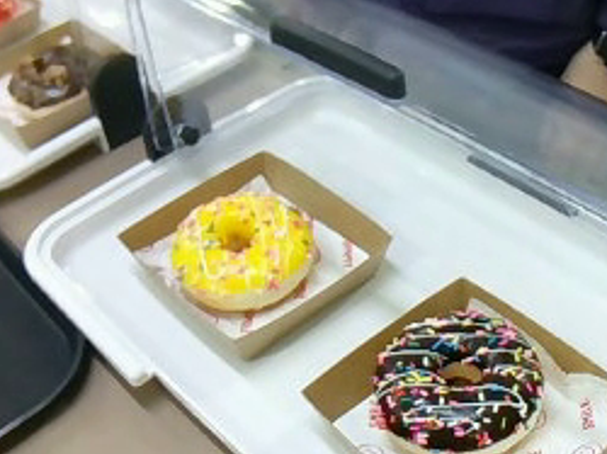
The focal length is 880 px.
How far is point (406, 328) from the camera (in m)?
0.51
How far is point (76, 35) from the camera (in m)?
0.81
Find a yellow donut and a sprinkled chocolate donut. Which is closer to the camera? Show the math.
Yellow donut: at (246, 253), depth ≈ 55.5 cm
Sprinkled chocolate donut: at (457, 382), depth ≈ 46.8 cm
Depths: 46.8 < 55.5
Answer: sprinkled chocolate donut
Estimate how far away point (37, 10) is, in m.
0.85
